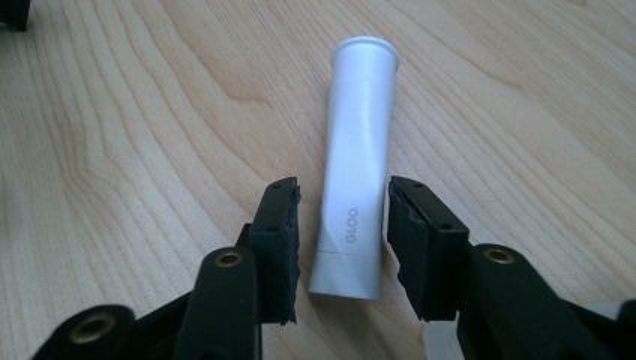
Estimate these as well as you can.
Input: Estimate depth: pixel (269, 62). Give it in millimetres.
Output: 144 mm.
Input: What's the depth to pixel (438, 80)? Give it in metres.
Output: 0.14 m.
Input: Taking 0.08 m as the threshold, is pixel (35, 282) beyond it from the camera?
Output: Yes.
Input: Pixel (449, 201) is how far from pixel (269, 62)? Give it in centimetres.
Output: 10 cm.
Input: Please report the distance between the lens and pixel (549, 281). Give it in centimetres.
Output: 11 cm.
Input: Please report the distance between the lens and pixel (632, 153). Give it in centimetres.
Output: 13 cm.
